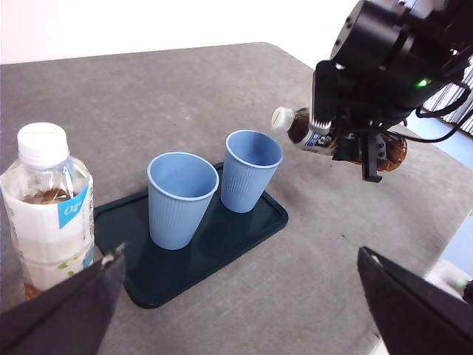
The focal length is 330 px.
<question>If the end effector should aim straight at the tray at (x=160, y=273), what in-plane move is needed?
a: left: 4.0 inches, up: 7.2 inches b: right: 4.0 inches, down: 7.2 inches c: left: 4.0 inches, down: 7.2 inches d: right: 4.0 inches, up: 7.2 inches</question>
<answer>c</answer>
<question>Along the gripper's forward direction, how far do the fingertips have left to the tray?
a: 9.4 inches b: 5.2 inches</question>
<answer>a</answer>
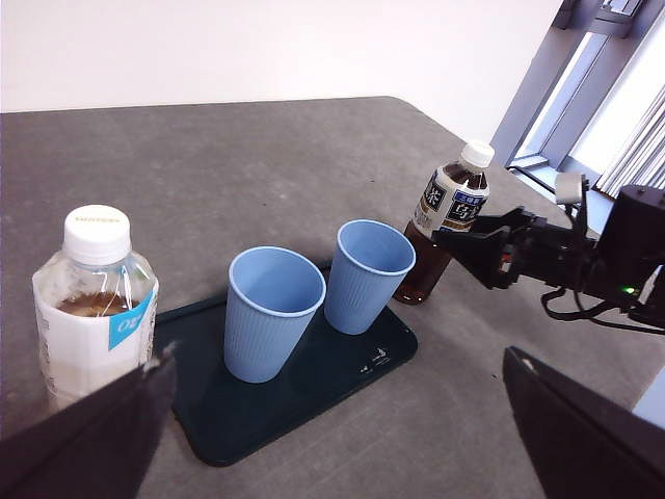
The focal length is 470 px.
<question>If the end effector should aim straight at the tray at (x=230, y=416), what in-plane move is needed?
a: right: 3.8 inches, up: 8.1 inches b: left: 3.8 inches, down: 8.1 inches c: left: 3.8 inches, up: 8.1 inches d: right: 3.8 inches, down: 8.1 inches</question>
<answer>b</answer>
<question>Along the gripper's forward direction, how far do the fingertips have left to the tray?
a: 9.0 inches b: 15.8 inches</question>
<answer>a</answer>
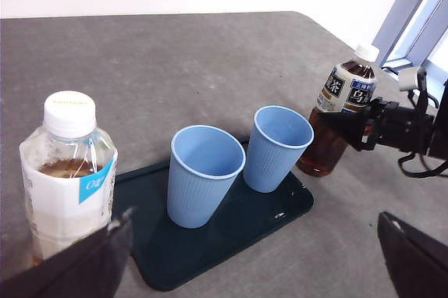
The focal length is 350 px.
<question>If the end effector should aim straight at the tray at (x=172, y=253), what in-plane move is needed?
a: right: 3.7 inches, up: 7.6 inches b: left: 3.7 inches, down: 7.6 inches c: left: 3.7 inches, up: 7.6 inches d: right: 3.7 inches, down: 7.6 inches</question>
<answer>b</answer>
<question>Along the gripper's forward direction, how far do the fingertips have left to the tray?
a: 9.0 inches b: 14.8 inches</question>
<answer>a</answer>
